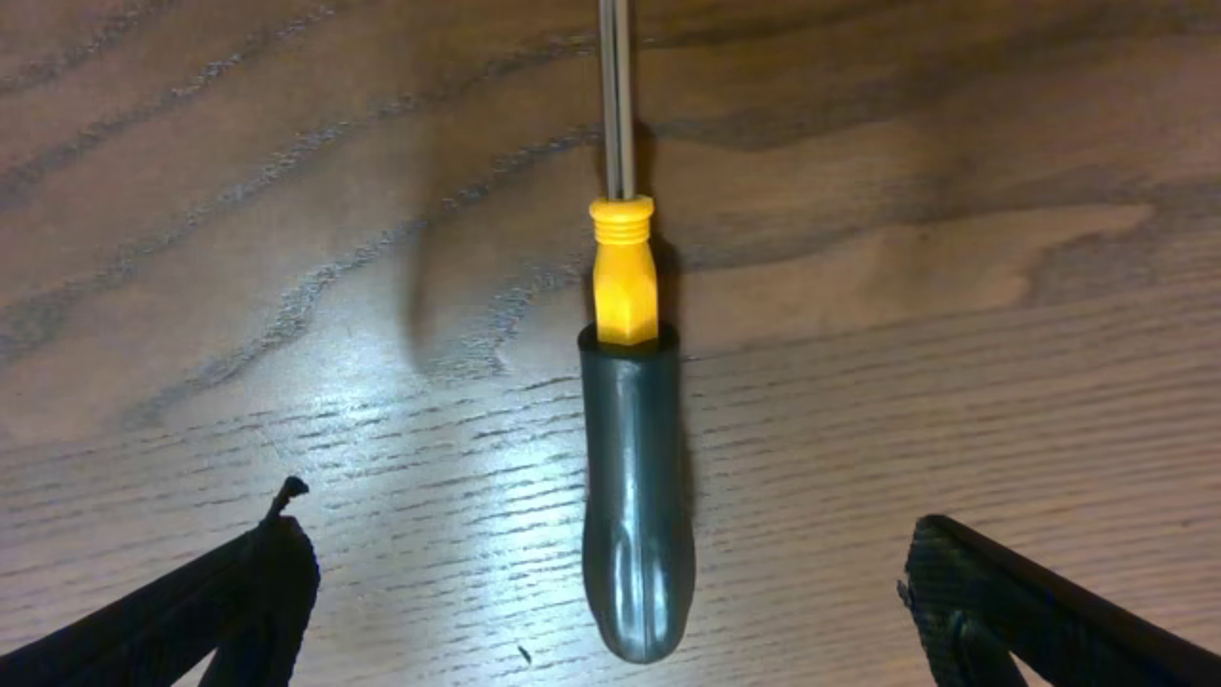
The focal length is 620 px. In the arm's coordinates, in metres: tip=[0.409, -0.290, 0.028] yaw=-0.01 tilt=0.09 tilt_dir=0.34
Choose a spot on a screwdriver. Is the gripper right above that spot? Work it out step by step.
Screwdriver: at (638, 546)
Spot straight below the gripper: (595, 483)
Error right in the image ≈ 0.008 m
Error up in the image ≈ -0.014 m
Image right, in the arm's axes = (cos(yaw), sin(yaw)) = (cos(-0.01), sin(-0.01)) = (1.000, -0.010)
Image up, in the arm's axes = (-sin(yaw), cos(yaw)) = (0.010, 1.000)
Move = error right × image right + error up × image up = 0.008 × (1.000, -0.010) + (-0.014) × (0.010, 1.000) = (0.008, -0.014) m
New position = tip + move = (0.409, -0.290) + (0.008, -0.014) = (0.417, -0.304) m
Length of the move = √(0.008² + (-0.014)²) = 0.016 m
Lined up (within 0.02 m)? 0.016 < 0.02, so yes
